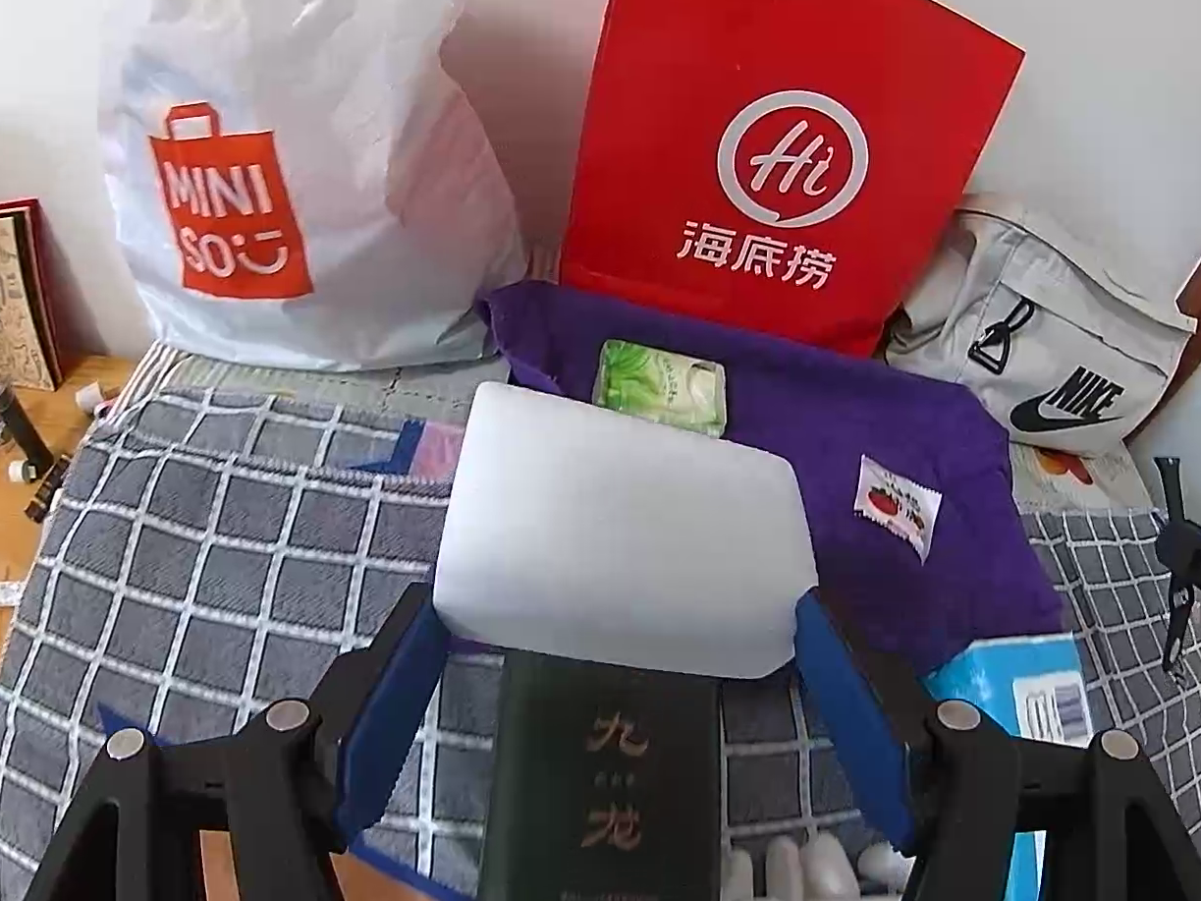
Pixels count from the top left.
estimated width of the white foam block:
71 mm
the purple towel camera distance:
392 mm
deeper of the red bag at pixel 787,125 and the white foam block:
the red bag
